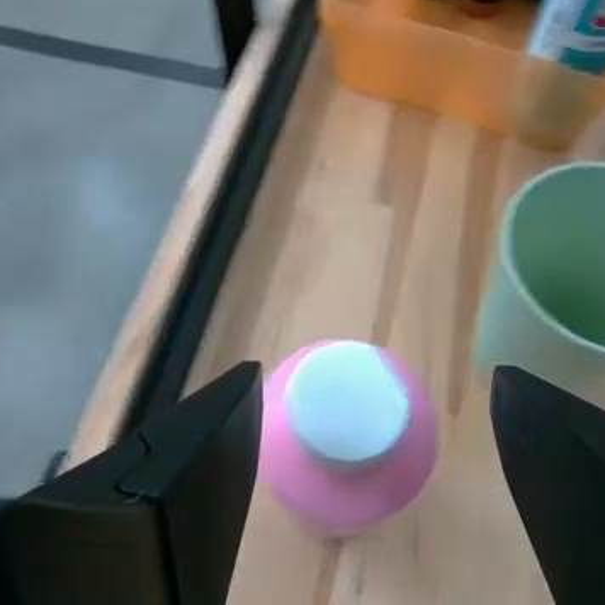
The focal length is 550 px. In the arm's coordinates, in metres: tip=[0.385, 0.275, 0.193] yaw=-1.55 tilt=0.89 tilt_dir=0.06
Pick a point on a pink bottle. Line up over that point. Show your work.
Pink bottle: at (347, 461)
Spot straight below the gripper: (380, 412)
Gap right in the picture ≈ -0.007 m
Gap up in the picture ≈ -0.010 m
Picture right, in the arm's axes = (cos(yaw), sin(yaw)) = (cos(-1.55), sin(-1.55)) = (0.021, -1.000)
Picture up, in the arm's axes = (-sin(yaw), cos(yaw)) = (1.000, 0.021)
Move = gap right * picture right + gap up * picture up = -0.007 * (0.021, -1.000) + (-0.010) * (1.000, 0.021) = (-0.010, 0.007) m
Target = tip + move = (0.385, 0.275) + (-0.010, 0.007) = (0.375, 0.282) m
Distance to move = sqrt((-0.010)^2 + 0.007^2) = 0.012 m
Lined up before moving (within 0.02 m)? 0.012 < 0.02, so yes
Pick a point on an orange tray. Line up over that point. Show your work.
Orange tray: at (437, 60)
Spot straight below the gripper: (380, 412)
Gap right in the picture ≈ 0.047 m
Gap up in the picture ≈ 0.250 m
Picture right, in the arm's axes = (cos(yaw), sin(yaw)) = (cos(-1.55), sin(-1.55)) = (0.021, -1.000)
Picture up, in the arm's axes = (-sin(yaw), cos(yaw)) = (1.000, 0.021)
Move = gap right * picture right + gap up * picture up = 0.047 * (0.021, -1.000) + 0.250 * (1.000, 0.021) = (0.251, -0.042) m
Target = tip + move = (0.385, 0.275) + (0.251, -0.042) = (0.636, 0.233) m
Distance to move = sqrt(0.251^2 + (-0.042)^2) = 0.254 m
Lined up before moving (within 0.02 m)? 0.254 >= 0.02, so no
